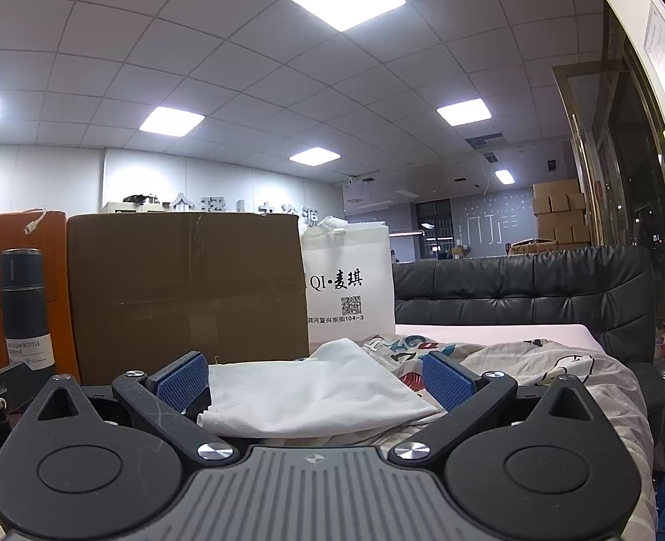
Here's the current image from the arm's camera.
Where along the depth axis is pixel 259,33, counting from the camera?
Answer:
The camera is 1.9m from pixel 259,33.
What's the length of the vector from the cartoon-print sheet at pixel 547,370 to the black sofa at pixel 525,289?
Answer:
approx 1.3m
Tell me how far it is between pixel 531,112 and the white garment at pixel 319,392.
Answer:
About 4.3m, straight-line.
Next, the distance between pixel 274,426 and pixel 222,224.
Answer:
Approximately 0.4m.
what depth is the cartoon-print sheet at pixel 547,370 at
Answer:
The depth is 0.3m.
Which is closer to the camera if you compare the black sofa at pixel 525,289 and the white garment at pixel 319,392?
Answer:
The white garment, I think.
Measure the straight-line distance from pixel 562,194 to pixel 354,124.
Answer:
Approximately 2.6m.
